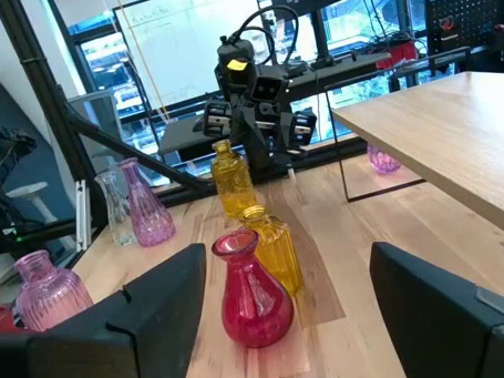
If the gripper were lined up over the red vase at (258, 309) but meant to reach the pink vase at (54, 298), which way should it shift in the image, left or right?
left
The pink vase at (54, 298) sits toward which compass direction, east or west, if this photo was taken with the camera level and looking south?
east
